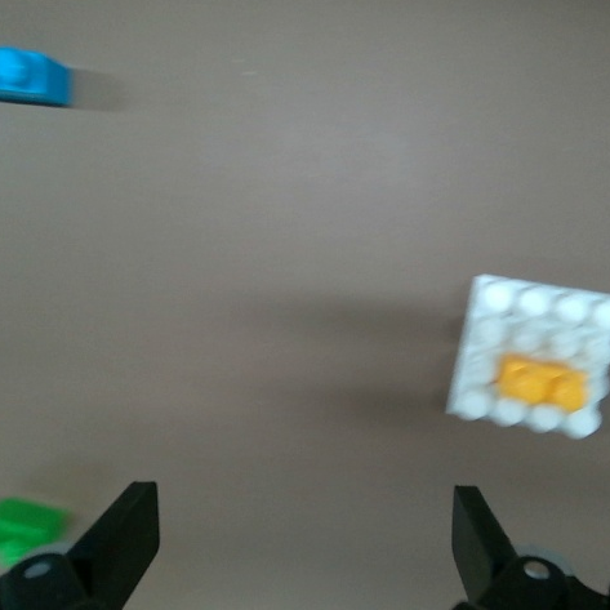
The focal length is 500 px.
Quick check: width of the yellow block in millimeters? 36 millimetres.
